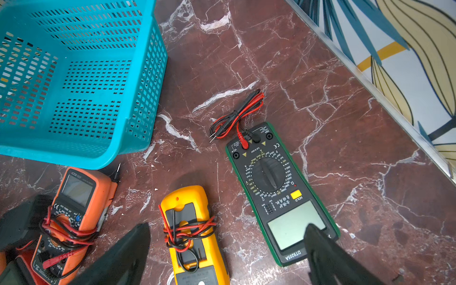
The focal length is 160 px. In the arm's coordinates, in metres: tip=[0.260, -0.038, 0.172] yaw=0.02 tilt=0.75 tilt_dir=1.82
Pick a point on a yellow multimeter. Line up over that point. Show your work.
Yellow multimeter: at (195, 234)
Spot straight below the gripper: (246, 204)
Gap right in the image: about -0.065 m
Gap up in the image: about -0.033 m
Image right, in the arm's axes = (cos(yaw), sin(yaw)) = (cos(0.02), sin(0.02)) = (1.000, 0.020)
Image up, in the arm's axes = (-sin(yaw), cos(yaw)) = (-0.020, 1.000)
Move = gap right * image right + gap up * image up = -0.065 * (1.000, 0.020) + (-0.033) * (-0.020, 1.000) = (-0.064, -0.034) m
New position = tip + move = (0.260, -0.038) + (-0.064, -0.034) = (0.196, -0.072) m
Length of the move = sqrt((-0.064)^2 + (-0.034)^2) = 0.072 m
Lined up to begin with (within 0.02 m)? 0.072 >= 0.02, so no
